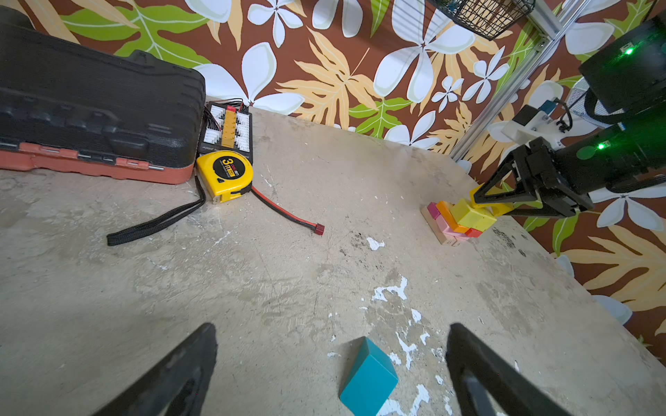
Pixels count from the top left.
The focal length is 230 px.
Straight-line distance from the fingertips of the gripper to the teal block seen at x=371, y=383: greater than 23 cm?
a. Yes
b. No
b
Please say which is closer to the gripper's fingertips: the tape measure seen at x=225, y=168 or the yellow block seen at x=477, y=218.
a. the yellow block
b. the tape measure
b
